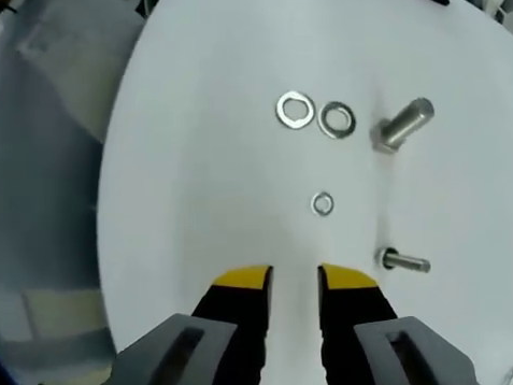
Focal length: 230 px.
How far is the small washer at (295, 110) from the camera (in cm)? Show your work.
True size ≈ 3.4 cm
Edge pixels: (281, 96), (308, 123)
Size in the image = √((308 - 281)² + (123 - 96)²) = 38 px
Distance = focal length × true size / size in the image = 230 × 3.4 / 38 = 20.6 cm
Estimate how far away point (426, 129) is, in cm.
20.8
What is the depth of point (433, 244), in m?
0.180
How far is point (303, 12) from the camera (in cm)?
23.3
